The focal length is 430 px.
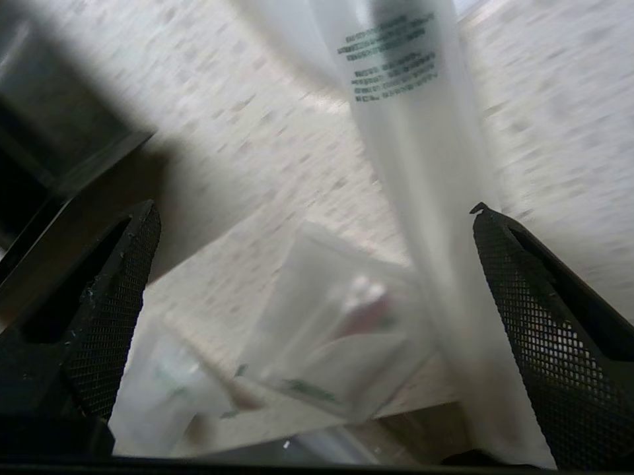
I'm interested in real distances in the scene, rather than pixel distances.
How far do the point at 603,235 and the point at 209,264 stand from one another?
0.466 feet

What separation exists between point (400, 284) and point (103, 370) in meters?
0.106

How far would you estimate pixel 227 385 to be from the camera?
0.781 ft

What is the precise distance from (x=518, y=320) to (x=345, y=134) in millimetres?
72

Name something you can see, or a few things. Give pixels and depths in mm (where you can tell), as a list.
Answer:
- flat sachet (341,343): 183 mm
- long clear-wrapped stick (427,217)

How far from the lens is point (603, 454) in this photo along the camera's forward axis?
3.09 inches

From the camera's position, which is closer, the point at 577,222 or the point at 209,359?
the point at 577,222

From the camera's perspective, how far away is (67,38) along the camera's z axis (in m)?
0.143

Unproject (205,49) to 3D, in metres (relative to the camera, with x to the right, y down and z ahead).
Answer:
(-0.035, -0.059, 0.133)

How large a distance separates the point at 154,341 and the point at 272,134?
13.6 centimetres

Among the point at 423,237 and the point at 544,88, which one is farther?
the point at 423,237

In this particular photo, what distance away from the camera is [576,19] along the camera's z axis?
10.6 cm

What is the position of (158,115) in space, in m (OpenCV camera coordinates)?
(-0.057, -0.044, 0.150)

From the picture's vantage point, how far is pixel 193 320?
0.212 meters

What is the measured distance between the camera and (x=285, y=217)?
6.34 inches

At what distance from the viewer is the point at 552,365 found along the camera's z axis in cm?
9.3

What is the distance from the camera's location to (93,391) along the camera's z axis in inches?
3.28
